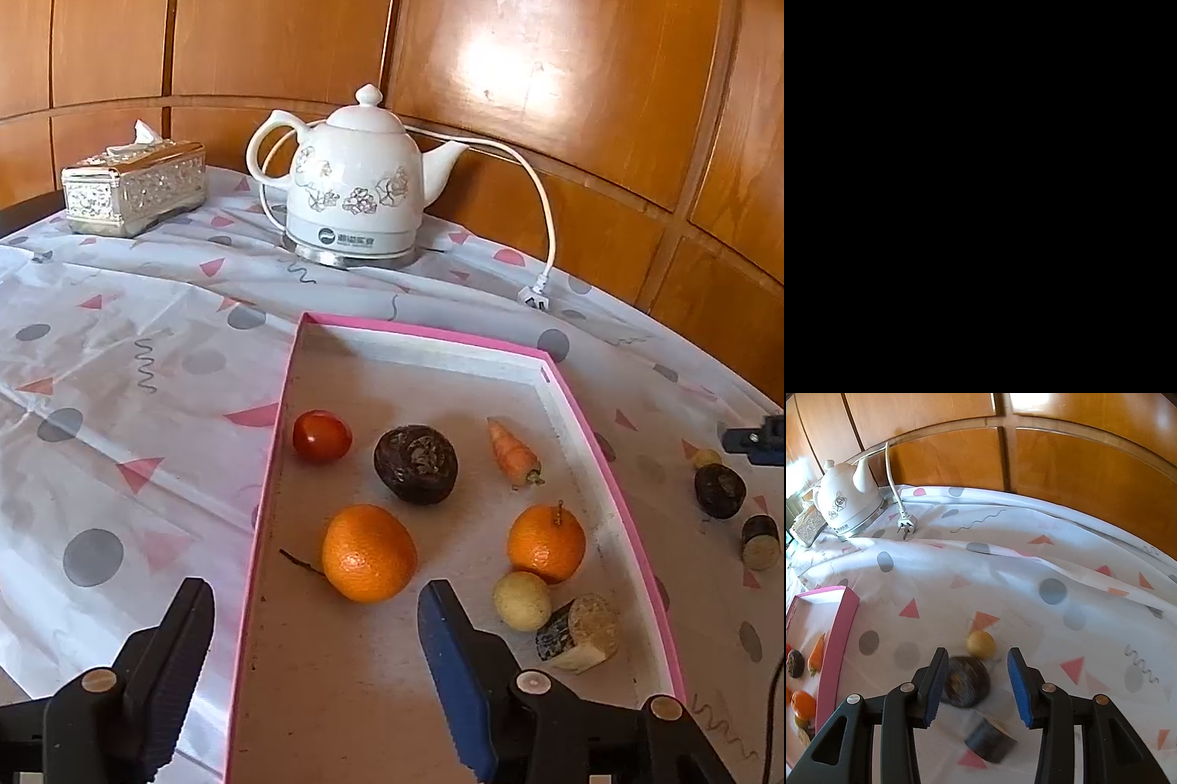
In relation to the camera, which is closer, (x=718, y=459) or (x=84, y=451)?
(x=84, y=451)

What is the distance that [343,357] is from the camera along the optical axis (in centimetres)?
33.8

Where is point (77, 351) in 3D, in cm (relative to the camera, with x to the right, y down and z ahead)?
(-23.1, -3.9, 29.7)

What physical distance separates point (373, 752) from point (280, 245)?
0.491 meters

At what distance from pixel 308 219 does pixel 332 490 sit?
13.10 inches

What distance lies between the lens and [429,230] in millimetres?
573

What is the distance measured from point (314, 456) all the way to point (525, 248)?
0.446m

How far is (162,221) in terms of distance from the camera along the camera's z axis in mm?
538

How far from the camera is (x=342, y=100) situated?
1.821ft

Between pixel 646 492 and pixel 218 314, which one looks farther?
pixel 218 314

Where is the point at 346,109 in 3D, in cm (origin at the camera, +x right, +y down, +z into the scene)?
(-3.6, -30.3, 43.9)

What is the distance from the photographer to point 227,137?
2.098 feet

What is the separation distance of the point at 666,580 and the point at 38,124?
1295 millimetres

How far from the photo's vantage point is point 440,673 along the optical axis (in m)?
0.089

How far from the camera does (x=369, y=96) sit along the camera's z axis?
430mm

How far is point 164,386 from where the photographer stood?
0.930 ft

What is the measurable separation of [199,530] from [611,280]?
21.34 inches

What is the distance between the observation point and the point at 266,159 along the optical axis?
541 mm

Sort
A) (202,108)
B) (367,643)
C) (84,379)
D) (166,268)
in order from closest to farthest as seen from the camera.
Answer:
1. (367,643)
2. (84,379)
3. (166,268)
4. (202,108)

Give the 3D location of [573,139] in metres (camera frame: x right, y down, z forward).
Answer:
(0.222, -0.302, 0.475)

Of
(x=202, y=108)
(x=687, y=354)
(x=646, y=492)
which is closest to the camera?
(x=646, y=492)

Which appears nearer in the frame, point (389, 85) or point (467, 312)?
point (467, 312)

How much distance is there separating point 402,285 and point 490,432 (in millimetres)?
211
